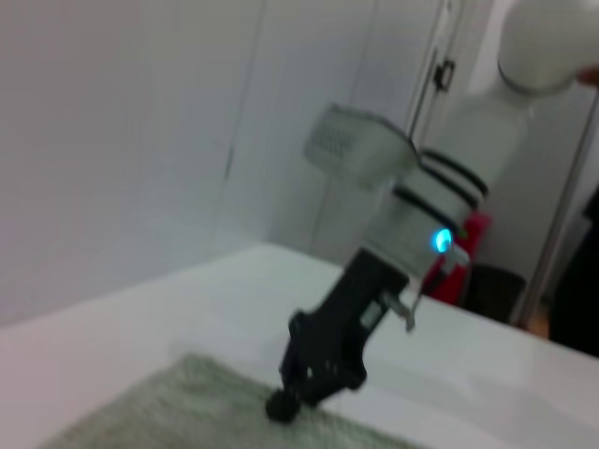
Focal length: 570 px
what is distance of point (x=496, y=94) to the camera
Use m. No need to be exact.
It's 0.40 metres away.
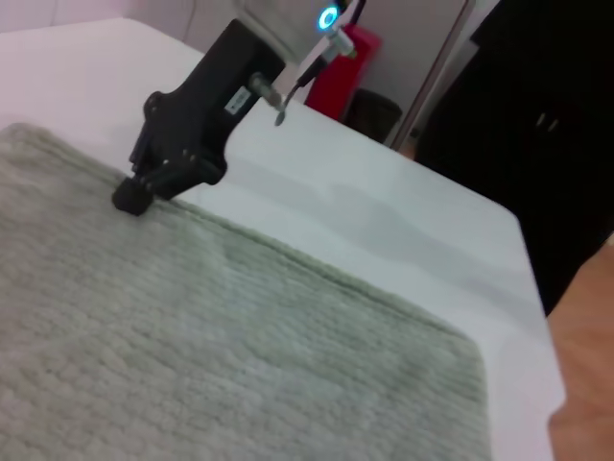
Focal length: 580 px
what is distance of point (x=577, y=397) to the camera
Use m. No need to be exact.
It's 1.69 metres away.
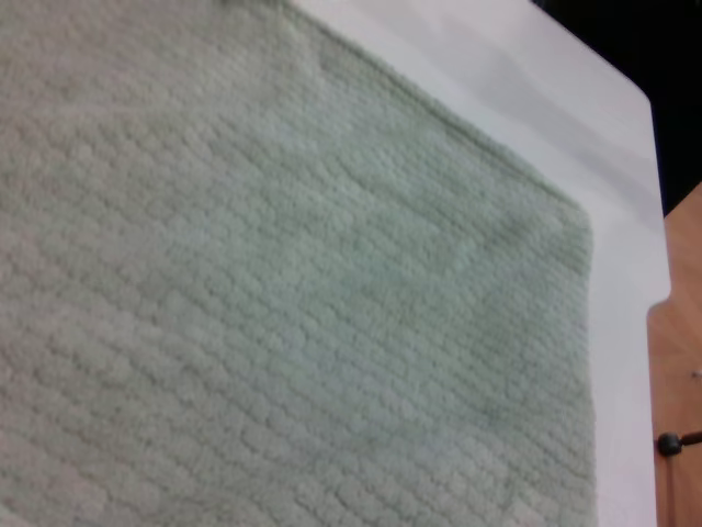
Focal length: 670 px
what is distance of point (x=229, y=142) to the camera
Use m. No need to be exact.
It's 0.28 metres away.
